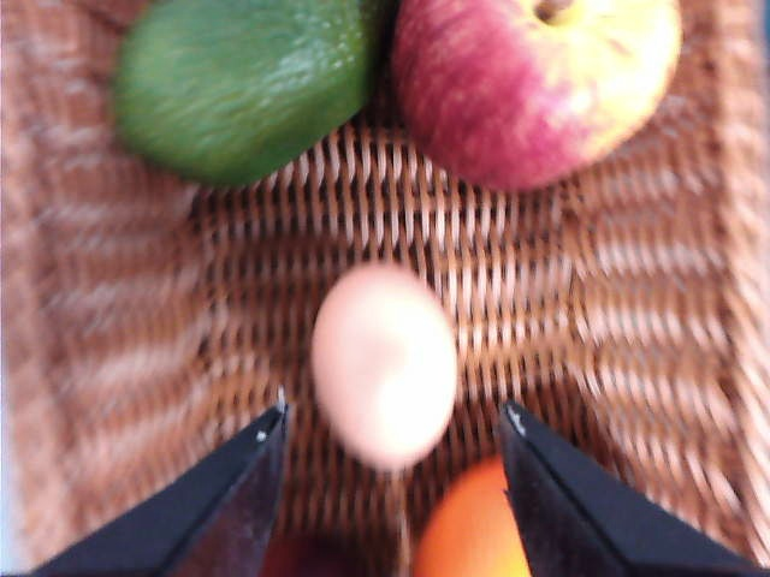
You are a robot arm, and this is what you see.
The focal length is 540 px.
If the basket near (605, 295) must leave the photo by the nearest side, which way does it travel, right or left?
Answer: Right.
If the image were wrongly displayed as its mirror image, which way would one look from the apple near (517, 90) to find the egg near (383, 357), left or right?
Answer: Right.
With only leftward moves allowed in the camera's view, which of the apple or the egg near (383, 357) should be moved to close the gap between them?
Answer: The apple.
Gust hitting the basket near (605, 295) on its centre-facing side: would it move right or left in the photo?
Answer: Right.
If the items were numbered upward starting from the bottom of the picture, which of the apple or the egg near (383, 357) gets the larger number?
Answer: The apple.
